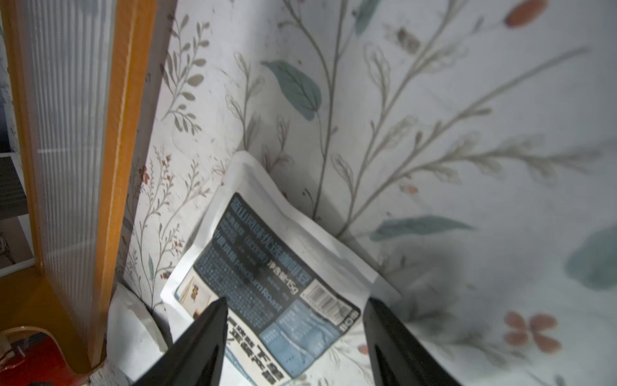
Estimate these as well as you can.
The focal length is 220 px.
> How far off is the loose blue-grey pouch at pixel x=267, y=267 from whoever took this picture (centimetres)? Return JSON.
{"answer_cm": 11.1}
> How far off is the spot at x=331, y=302 from whoever took this picture (centimetres)? Return JSON.
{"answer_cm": 10.1}
> How far off is the spot at x=86, y=145 from whoever took this picture (centimetres)? Return JSON.
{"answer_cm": 20.9}
> How far off is the spot at x=365, y=72 from whoever took this picture (centimetres)? Return JSON.
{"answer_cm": 8.0}
> How far off is the spot at x=195, y=128 from whoever took this picture (centimetres)? Return JSON.
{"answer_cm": 13.2}
> How far off is the spot at x=270, y=304 from whoever took this picture (centimetres)? Return JSON.
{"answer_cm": 11.5}
